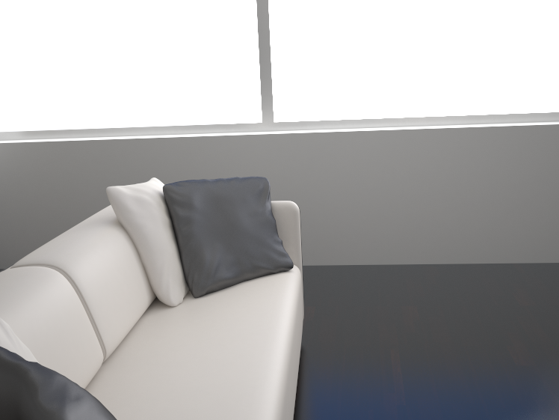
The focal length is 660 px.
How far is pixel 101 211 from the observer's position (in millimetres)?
2830

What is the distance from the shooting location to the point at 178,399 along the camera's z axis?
6.09 feet

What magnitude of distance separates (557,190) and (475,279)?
0.79 metres

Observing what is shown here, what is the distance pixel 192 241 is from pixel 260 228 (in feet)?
1.10

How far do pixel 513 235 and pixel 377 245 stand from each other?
847 millimetres

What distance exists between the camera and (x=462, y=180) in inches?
162

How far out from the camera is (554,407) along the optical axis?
96.9 inches

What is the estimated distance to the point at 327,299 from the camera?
371 cm

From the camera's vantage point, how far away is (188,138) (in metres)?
4.27

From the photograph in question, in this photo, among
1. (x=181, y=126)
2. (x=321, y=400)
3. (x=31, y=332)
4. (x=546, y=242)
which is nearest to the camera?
(x=31, y=332)

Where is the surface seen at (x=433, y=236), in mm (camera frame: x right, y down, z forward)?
(979, 164, 4213)

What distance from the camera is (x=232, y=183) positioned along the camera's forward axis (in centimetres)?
297

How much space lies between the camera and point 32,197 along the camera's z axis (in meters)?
4.49

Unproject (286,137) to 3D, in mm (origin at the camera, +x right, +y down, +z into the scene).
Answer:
(46, -465, 4193)

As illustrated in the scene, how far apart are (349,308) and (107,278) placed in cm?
162

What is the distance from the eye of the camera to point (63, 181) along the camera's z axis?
444cm

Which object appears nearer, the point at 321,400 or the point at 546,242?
the point at 321,400

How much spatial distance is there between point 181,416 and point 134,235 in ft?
3.24

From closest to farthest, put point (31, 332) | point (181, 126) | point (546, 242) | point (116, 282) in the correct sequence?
point (31, 332) < point (116, 282) < point (546, 242) < point (181, 126)

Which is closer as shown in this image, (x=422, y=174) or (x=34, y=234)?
(x=422, y=174)

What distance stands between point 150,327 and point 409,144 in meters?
2.28

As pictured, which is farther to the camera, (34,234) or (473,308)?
(34,234)

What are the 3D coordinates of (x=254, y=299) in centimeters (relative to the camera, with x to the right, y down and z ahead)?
(-10, 34, 261)
